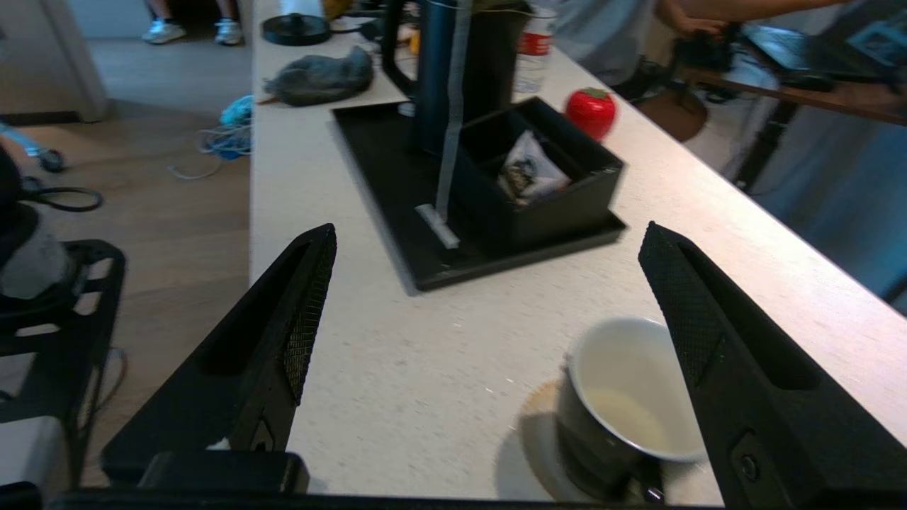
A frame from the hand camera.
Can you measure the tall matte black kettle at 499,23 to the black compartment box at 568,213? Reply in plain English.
The straight-line distance between the tall matte black kettle at 499,23 and the black compartment box at 568,213 is 0.225 m.
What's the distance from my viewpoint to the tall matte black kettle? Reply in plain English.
From the look of it, the tall matte black kettle is 0.499 m from the camera.
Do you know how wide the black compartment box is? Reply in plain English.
Measured across, the black compartment box comes to 0.191 m.
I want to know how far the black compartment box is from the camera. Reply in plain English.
Seen from the camera, the black compartment box lies at a depth of 0.454 m.
